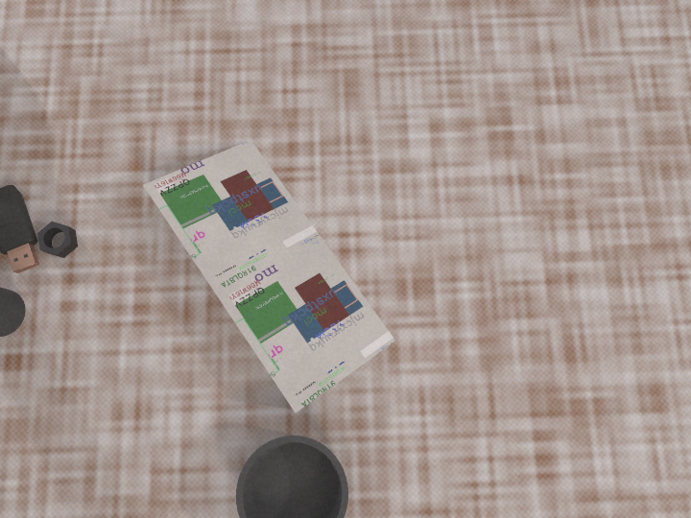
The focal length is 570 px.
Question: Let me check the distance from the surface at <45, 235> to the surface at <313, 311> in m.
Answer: Roughly 0.146 meters.

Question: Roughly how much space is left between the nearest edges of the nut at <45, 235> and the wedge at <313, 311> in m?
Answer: Roughly 0.046 meters.

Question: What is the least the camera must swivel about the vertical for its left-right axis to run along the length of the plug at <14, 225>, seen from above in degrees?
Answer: Roughly 66°.

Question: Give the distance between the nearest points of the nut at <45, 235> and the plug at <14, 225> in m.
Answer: Roughly 0.003 meters.

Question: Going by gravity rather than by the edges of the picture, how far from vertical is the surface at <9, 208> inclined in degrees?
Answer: Roughly 90°.

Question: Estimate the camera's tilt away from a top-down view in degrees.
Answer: Roughly 12°.

